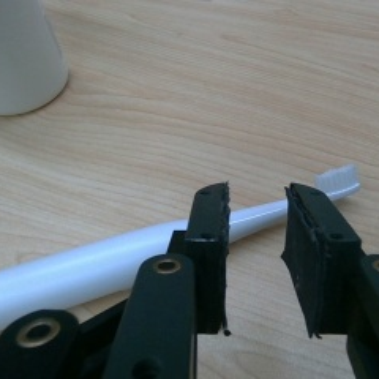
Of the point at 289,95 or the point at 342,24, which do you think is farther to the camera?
the point at 342,24

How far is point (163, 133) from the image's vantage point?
0.738 ft

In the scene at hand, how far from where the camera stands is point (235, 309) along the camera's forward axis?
6.08 inches

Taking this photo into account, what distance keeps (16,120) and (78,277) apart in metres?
0.141

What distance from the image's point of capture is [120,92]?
253 millimetres

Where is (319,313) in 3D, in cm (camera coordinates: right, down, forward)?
(3.0, 2.8, 7.5)

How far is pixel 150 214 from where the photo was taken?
0.190 m

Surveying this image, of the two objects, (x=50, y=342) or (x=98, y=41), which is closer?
(x=50, y=342)

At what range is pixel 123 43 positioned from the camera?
0.290m

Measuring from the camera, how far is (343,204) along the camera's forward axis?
0.590 feet

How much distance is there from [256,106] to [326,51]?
0.088 metres

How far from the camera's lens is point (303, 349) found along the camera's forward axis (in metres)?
0.141

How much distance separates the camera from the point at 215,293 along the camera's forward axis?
0.077m

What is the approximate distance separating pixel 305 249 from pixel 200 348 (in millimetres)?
88

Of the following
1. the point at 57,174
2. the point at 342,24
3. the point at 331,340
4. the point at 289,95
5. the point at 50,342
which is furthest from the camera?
the point at 342,24

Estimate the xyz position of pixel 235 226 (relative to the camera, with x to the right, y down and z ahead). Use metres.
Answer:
(0.023, 0.018, 0.165)

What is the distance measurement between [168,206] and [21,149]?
0.350 feet
